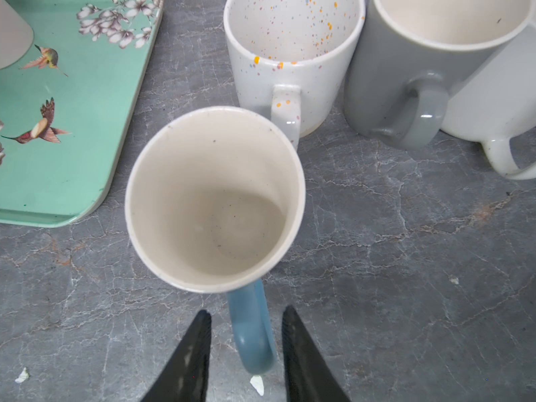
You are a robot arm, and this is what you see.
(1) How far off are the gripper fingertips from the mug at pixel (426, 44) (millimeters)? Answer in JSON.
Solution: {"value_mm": 156}
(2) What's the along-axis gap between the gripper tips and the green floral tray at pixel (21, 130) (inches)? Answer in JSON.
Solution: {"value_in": 7.9}
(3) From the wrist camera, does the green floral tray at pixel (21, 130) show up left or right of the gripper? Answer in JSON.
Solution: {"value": "left"}
